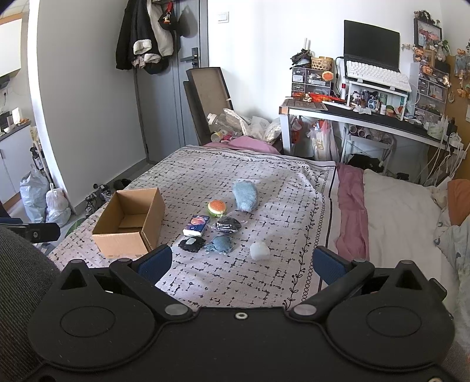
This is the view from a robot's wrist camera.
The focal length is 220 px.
1. To set a sponge in the opposite half of the image from the part of the cardboard box @ (x=128, y=227), should the robot put it in the right or left half?
Options: left | right
right
2. Laying a cloth over one half of the frame, right or left, which half leaves the part of the cardboard box @ (x=128, y=227) covered?
Options: right | left
left
